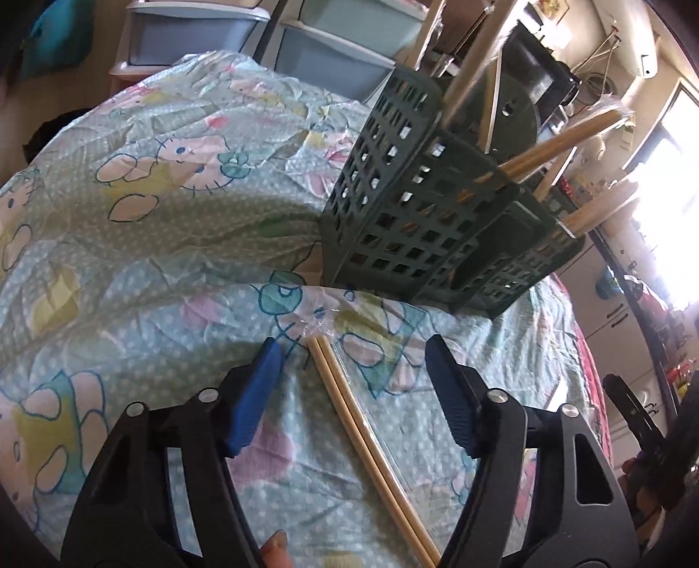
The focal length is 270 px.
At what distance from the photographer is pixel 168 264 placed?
0.113m

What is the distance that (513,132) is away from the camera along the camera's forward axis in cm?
15.2

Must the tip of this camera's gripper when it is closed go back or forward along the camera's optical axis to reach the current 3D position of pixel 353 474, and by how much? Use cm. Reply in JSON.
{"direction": "back", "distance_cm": 3.4}

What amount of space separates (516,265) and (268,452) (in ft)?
0.614

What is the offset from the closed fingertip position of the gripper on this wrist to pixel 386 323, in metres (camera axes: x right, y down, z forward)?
(0.022, -0.009, 0.025)

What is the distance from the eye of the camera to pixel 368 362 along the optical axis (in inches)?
5.35

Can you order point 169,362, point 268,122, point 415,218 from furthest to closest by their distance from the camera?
point 268,122, point 415,218, point 169,362

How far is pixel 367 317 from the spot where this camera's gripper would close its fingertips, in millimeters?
26

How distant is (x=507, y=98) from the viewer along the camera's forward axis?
0.430 feet

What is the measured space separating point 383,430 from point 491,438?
7.2cm

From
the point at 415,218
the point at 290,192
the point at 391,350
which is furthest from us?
the point at 290,192

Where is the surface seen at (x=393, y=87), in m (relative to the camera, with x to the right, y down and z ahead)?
(0.024, -0.103, 0.118)

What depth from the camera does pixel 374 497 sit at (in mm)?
92

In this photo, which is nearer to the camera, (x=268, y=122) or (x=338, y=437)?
(x=338, y=437)

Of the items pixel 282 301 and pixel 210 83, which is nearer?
pixel 282 301

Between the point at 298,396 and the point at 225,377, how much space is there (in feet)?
0.125

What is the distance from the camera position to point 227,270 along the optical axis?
126 mm

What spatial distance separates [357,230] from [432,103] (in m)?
0.070

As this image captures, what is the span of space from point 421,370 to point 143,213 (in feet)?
0.619

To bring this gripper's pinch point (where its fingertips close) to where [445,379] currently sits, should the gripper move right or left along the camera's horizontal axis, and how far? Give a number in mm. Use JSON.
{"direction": "right", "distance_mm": 35}

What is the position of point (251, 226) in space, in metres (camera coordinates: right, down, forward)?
(-0.059, -0.031, 0.154)

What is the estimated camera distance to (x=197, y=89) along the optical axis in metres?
0.239

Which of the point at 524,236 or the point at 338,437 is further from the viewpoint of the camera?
the point at 524,236

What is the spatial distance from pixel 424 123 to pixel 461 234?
0.223 ft

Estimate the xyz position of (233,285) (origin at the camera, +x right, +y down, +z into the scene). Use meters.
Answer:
(-0.056, 0.003, 0.123)

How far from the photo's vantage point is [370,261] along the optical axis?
147 mm

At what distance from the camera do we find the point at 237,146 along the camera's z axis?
0.199 m
